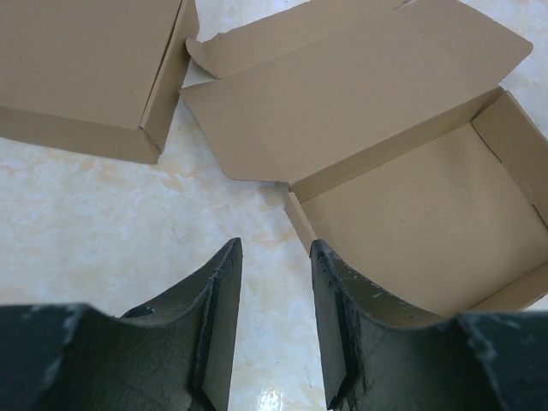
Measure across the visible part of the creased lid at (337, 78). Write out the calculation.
True span ~ 35.6 cm
Endpoints: (202, 125), (500, 24)
Span in the image = sqrt((500 - 202)**2 + (125 - 24)**2) = 315 px
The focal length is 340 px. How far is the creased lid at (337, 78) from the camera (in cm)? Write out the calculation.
Distance from the camera = focal length * true span / span in the image = 340 * 35.6 / 315 = 38.4 cm
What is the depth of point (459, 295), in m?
0.344
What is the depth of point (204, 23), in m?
0.427
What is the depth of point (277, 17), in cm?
43.4
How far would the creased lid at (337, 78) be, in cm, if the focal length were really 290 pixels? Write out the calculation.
Distance from the camera = focal length * true span / span in the image = 290 * 35.6 / 315 = 32.8 cm
